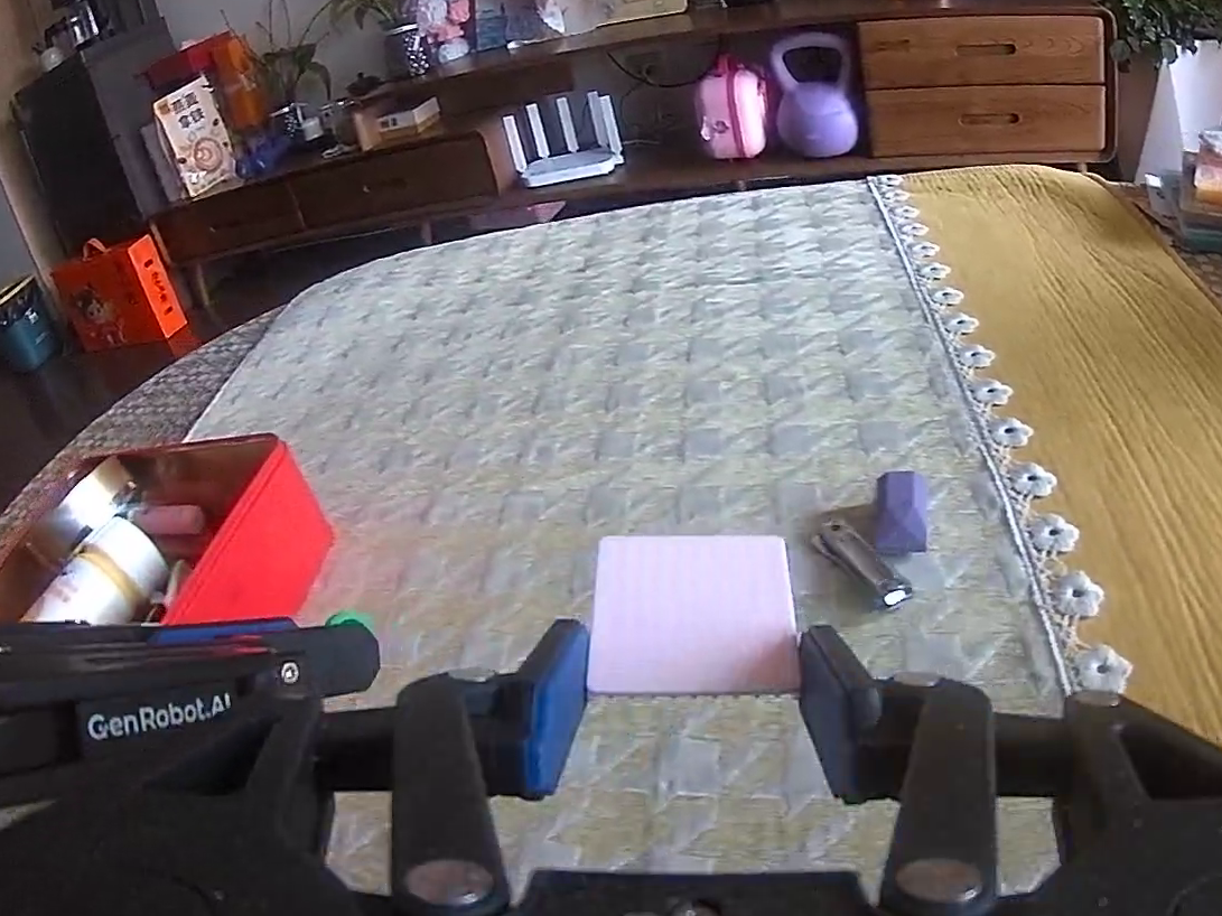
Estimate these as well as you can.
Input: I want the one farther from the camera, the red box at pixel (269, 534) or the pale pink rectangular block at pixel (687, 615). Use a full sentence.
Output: Of the red box at pixel (269, 534) and the pale pink rectangular block at pixel (687, 615), the more remote from the camera is the red box.
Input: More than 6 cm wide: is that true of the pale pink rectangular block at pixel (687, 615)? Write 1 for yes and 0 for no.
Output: 0
